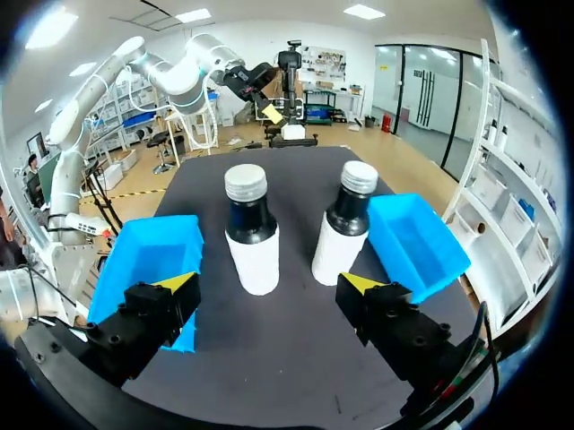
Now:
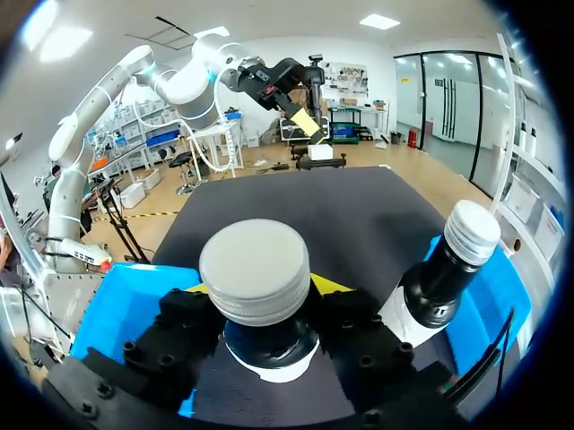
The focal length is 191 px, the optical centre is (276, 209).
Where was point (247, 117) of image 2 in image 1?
[222, 97]
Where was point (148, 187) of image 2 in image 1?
[125, 168]
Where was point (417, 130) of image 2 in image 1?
[392, 115]
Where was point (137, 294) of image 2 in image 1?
[145, 247]
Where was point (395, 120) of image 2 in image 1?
[371, 105]
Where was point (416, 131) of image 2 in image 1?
[391, 116]
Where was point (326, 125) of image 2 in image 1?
[301, 106]
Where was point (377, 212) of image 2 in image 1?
[332, 183]
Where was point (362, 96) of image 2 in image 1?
[339, 80]
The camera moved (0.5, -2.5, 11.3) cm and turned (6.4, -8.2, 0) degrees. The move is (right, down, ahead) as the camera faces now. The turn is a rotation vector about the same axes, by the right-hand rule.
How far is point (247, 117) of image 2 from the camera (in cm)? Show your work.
In image 1: (222, 97)
Lens distortion: too large to triangulate
Depth ≈ 367.8 cm
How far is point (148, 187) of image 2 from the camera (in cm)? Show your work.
In image 1: (125, 168)
Lens distortion: too large to triangulate
Depth ≈ 241.5 cm
